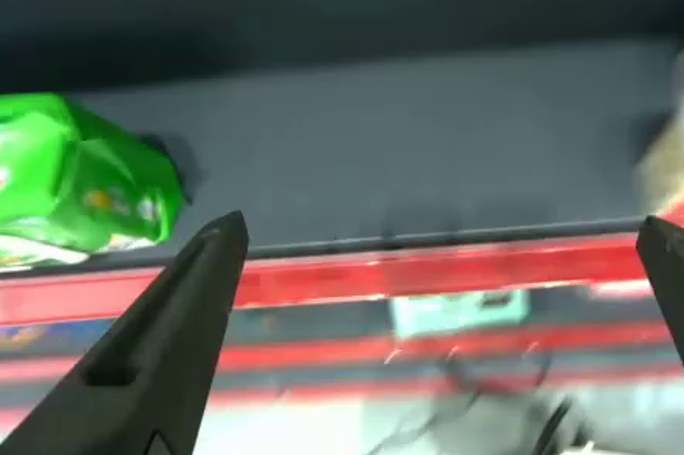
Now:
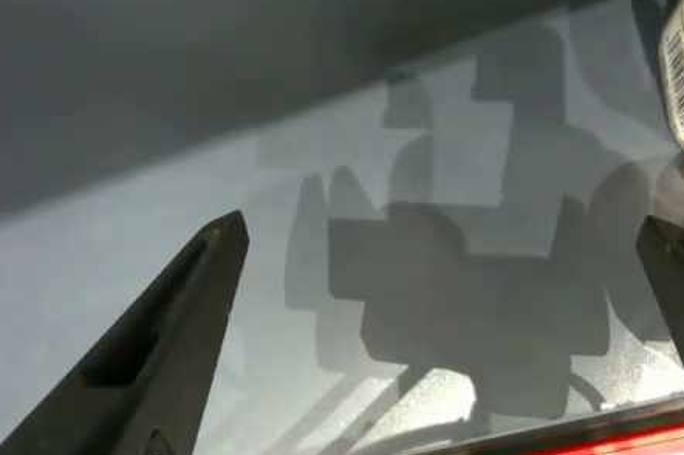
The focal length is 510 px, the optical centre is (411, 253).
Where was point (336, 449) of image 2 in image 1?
[493, 219]
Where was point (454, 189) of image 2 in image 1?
[579, 102]
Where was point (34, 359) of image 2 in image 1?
[297, 146]
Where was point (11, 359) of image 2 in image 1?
[280, 144]
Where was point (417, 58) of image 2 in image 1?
[568, 36]
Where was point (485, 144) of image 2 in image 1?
[599, 84]
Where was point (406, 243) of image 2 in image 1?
[549, 123]
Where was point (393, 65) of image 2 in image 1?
[555, 37]
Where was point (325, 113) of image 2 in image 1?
[512, 51]
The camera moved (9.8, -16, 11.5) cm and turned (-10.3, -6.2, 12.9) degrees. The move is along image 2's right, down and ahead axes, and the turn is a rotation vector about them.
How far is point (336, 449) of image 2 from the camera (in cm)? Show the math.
In image 1: (493, 219)
Lens distortion: small
Without the rotation = (493, 219) rotated by (10.3, 6.2, -12.9) degrees = (533, 98)
Disparity in y = 98 - 449 = -351 px
Pixels from centre = 98 - 253 = -155 px
Depth = (focal length * move down - pixels from centre * move ahead) / disparity = (510 * (-16) - (-155) * 11.5) / (-351) = (-8160 - (-1782.5)) / (-351) = -6377.5 / (-351) = 18.2 cm
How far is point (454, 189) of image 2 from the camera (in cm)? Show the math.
In image 1: (579, 102)
Lens distortion: small
Without the rotation = (579, 102) rotated by (10.3, 6.2, -12.9) degrees = (605, -59)
Disparity in y = -59 - 189 = -248 px
Pixels from centre = -59 - 253 = -312 px
Depth = (focal length * move down - pixels from centre * move ahead) / disparity = (510 * (-16) - (-312) * 11.5) / (-248) = (-8160 - (-3588)) / (-248) = -4572 / (-248) = 18.4 cm
